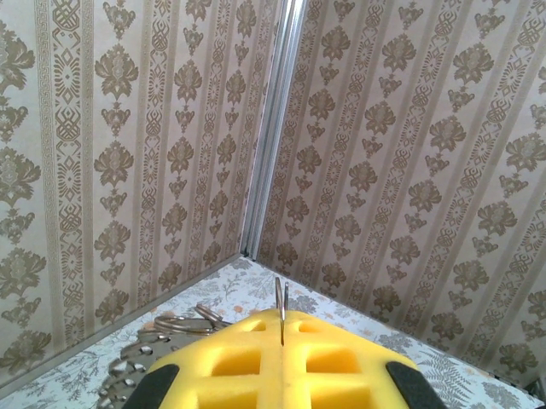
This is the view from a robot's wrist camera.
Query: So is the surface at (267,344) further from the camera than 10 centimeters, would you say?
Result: nope
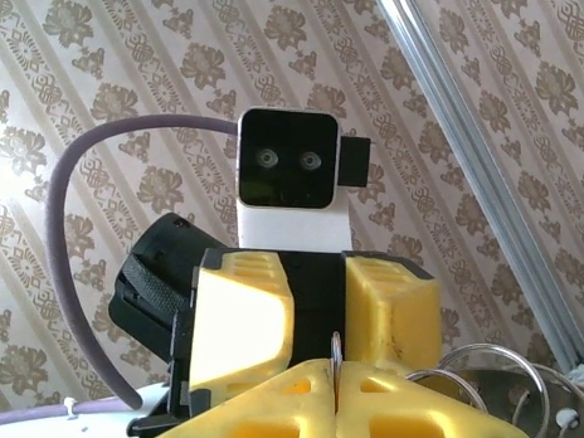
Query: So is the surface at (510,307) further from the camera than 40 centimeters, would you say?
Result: yep
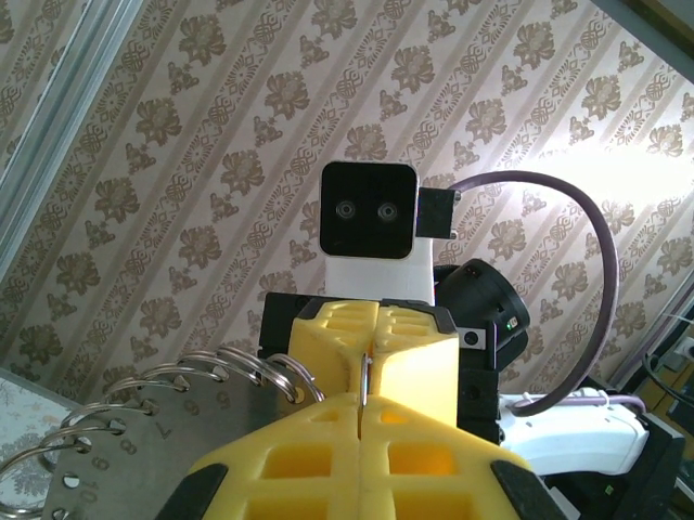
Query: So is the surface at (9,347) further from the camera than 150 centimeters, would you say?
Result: nope
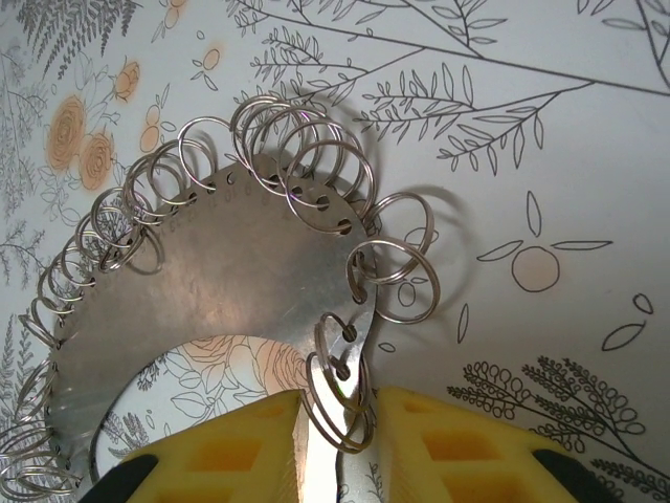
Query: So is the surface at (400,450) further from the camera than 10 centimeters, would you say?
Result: nope
